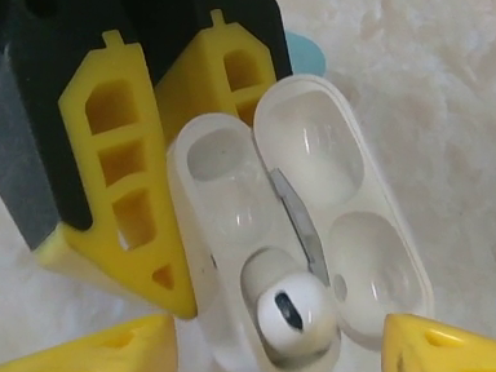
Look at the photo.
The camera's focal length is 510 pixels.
Q: If the gripper travels 1.6 inches the way it's pointing, do its fingertips stop short of the point level with the charging case at (242,234)? True or false?
A: False.
Q: Assuming the white earbud at (296,311) stays put, should the charging case at (242,234) be carried down or up in the picture to reach it?
A: Down.
